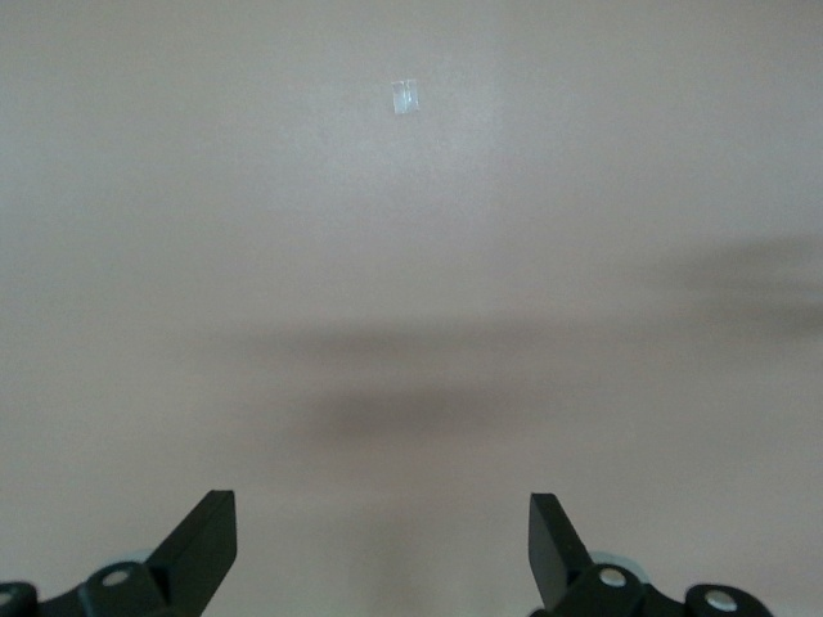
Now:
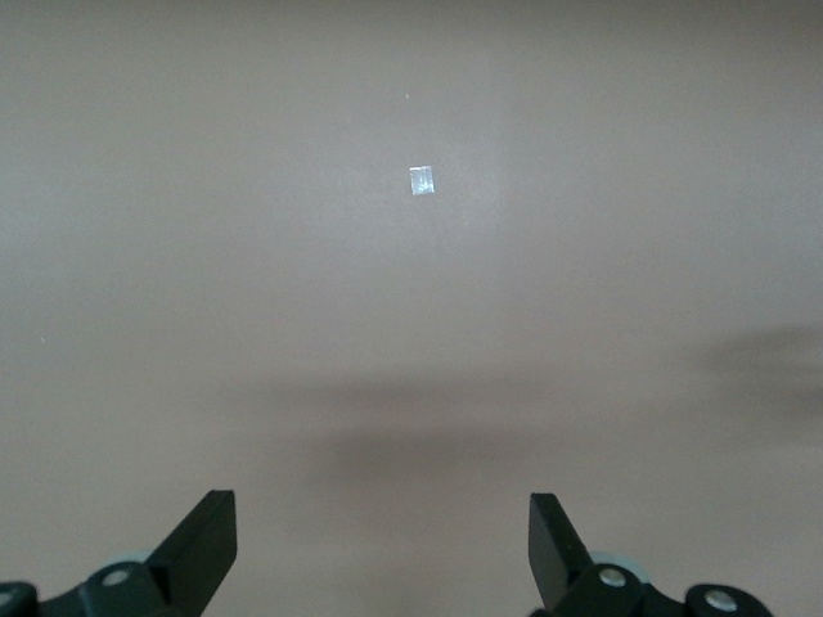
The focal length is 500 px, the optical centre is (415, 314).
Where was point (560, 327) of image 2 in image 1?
[558, 263]
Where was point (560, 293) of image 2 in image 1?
[559, 226]
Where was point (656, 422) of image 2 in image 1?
[658, 364]
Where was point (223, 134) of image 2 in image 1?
[172, 40]
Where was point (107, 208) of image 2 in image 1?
[43, 131]
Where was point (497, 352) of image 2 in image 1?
[489, 291]
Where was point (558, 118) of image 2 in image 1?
[561, 22]
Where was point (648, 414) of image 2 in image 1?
[650, 356]
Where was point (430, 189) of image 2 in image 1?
[414, 107]
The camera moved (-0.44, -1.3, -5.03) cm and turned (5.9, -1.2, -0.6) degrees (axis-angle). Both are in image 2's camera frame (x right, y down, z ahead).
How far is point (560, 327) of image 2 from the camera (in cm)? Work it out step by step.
In image 1: (558, 263)
Lens distortion: small
With the camera's turn undone = (558, 263) rotated by (-5.9, 1.2, 0.6) degrees = (569, 316)
Shift in y = 316 - 327 = -11 px
Pixels from centre = 316 - 314 = 2 px
Depth = (focal length * move down - pixels from centre * move ahead) / shift = (500 * (-1.3) - 2 * (-5.03)) / (-11) = (-650 - (-10.06)) / (-11) = -639.94 / (-11) = 58.2 cm
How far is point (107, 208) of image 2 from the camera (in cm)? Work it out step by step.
In image 1: (43, 131)
Lens distortion: small
With the camera's turn undone = (43, 131) rotated by (-5.9, 1.2, 0.6) degrees = (72, 186)
Shift in x = 72 - 107 = -35 px
Pixels from centre = 72 - 415 = -343 px
Depth = (focal length * move right - pixels from centre * move ahead) / shift = (500 * (-0.44) - (-343) * (-5.03)) / (-35) = (-220 - 1725.29) / (-35) = -1945.29 / (-35) = 55.6 cm
